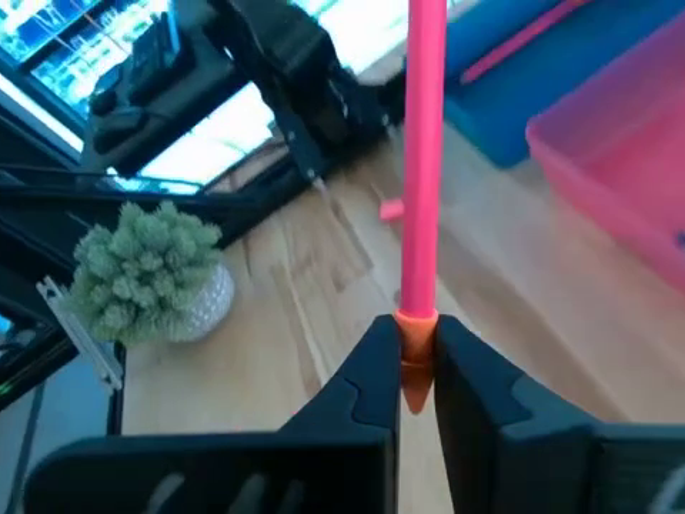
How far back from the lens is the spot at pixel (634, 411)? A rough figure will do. 0.26 m
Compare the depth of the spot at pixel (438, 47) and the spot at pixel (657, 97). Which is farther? The spot at pixel (657, 97)
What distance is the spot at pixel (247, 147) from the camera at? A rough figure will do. 0.74 m
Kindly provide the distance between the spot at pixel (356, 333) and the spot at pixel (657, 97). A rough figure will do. 0.32 m
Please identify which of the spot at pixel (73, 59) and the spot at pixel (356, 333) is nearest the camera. The spot at pixel (356, 333)
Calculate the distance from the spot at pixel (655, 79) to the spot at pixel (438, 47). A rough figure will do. 0.37 m
